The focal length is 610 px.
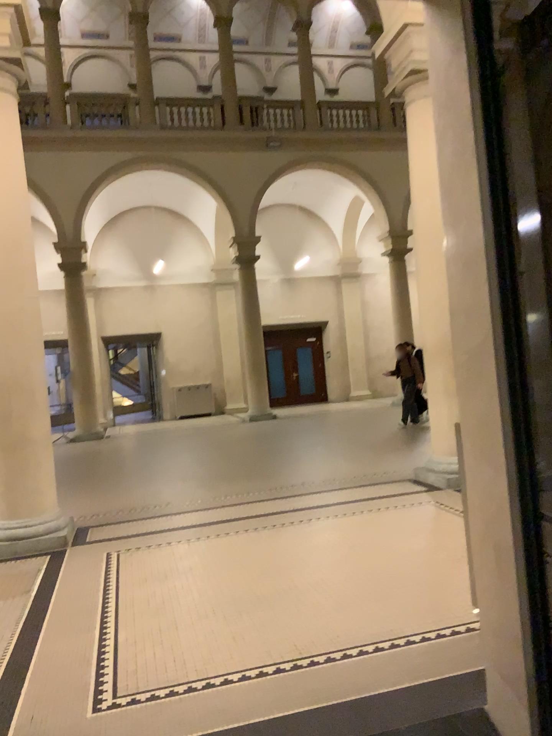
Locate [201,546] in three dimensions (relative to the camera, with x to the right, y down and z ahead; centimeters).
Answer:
(-56, 141, 464)

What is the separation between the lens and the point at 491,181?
1.48 m

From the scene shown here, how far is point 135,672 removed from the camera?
2773 millimetres

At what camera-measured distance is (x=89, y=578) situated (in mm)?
4102

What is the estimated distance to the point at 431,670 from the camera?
259 cm

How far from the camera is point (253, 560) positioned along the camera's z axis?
4184mm

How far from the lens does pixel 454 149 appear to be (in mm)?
2068

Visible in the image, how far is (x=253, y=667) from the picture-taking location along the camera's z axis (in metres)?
2.72

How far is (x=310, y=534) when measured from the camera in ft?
15.5

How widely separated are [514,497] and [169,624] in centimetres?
229

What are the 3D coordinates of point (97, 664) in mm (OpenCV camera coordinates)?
(-835, 1434, 2887)

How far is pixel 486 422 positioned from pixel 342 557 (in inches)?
87.0

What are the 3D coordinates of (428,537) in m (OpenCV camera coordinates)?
(1.09, 1.26, 4.34)

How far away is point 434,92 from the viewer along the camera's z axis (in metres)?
2.21

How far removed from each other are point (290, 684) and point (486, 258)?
196 centimetres

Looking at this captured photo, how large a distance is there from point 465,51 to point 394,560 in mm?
3111

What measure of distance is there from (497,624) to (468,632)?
1.72 ft

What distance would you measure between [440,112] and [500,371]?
1096 mm
